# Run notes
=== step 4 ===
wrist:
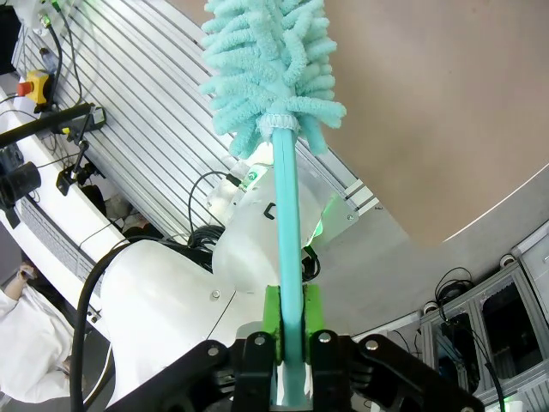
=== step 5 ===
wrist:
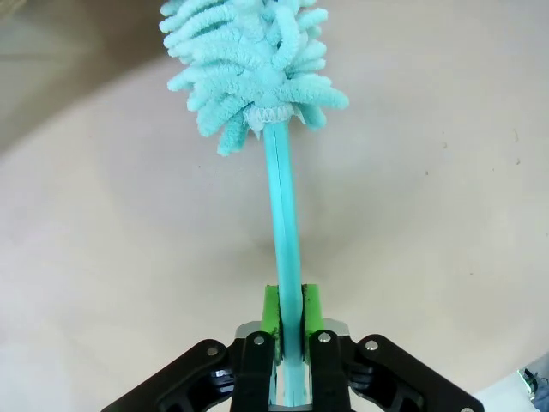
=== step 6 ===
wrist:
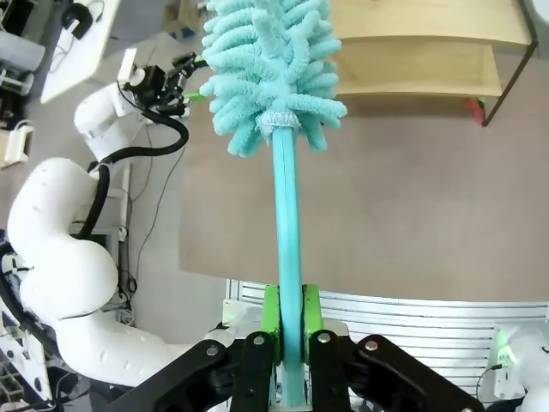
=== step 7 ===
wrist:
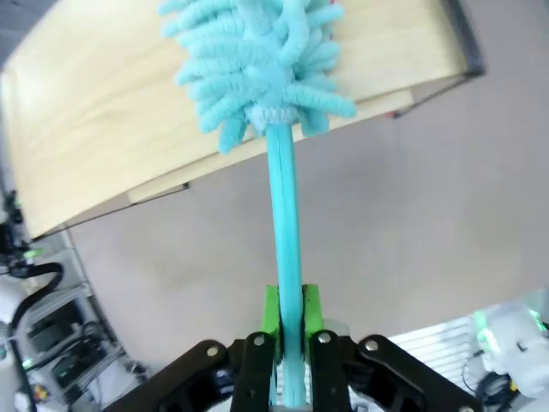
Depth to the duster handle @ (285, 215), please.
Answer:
about 0.122 meters
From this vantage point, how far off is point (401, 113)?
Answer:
about 0.442 meters
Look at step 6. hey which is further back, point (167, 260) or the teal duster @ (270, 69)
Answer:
point (167, 260)
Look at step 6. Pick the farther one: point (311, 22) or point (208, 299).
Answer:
point (208, 299)
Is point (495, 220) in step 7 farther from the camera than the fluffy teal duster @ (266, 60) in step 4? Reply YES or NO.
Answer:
YES
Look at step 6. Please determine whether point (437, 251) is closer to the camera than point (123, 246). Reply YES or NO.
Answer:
YES
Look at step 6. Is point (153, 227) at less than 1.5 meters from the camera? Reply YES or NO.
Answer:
NO
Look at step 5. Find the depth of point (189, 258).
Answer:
about 0.239 meters
